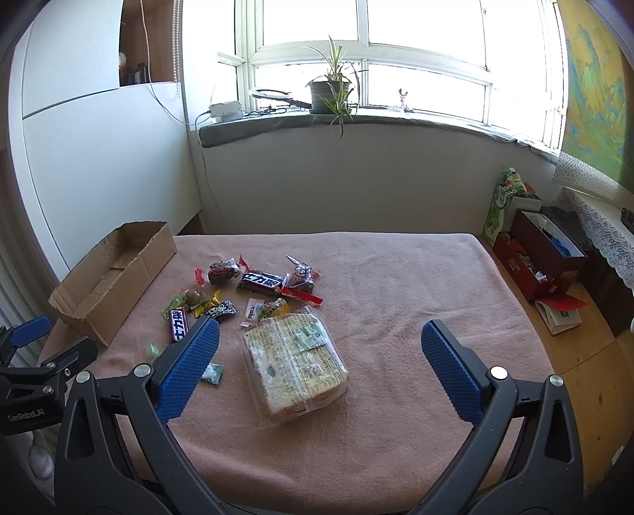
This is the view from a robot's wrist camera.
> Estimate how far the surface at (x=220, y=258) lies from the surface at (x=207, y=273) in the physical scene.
0.043m
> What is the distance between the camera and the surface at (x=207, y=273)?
0.366m
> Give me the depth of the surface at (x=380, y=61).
1.102m
